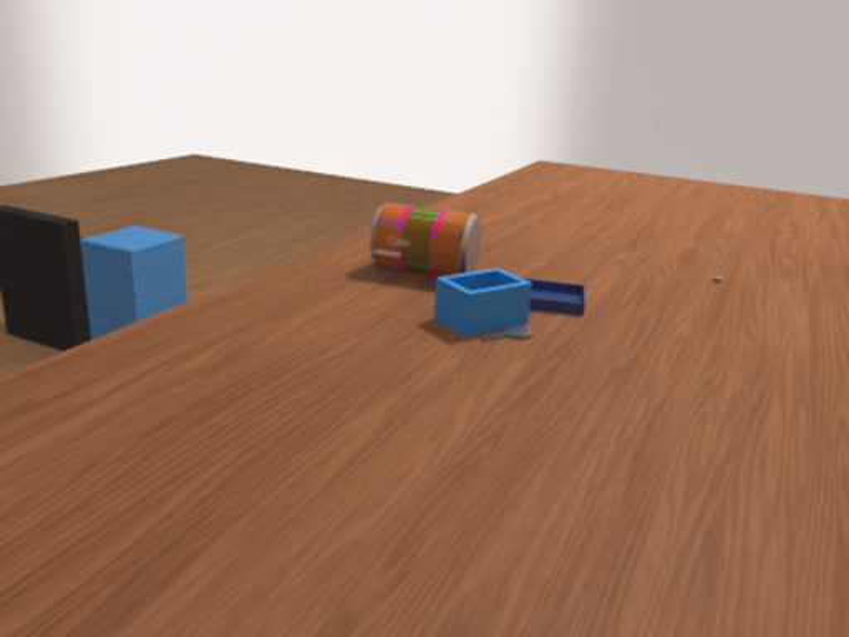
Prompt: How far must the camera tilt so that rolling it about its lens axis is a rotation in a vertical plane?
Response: 21 degrees

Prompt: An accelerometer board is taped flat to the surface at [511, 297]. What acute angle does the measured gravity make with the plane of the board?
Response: 0 degrees

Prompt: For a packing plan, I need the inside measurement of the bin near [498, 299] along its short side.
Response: 3.9 cm

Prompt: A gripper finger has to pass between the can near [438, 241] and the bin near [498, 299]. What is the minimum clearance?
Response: 6.1 cm

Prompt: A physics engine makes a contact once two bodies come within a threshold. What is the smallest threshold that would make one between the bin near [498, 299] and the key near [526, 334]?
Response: 0.5 cm

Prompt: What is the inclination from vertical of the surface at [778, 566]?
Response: 90 degrees

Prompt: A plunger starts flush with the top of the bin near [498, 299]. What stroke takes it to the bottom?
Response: 3.5 cm

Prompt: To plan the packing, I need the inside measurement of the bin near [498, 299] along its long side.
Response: 6.2 cm

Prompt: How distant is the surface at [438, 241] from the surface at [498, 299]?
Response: 13.9 cm

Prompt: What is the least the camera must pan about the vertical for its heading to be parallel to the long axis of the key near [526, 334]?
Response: 62 degrees

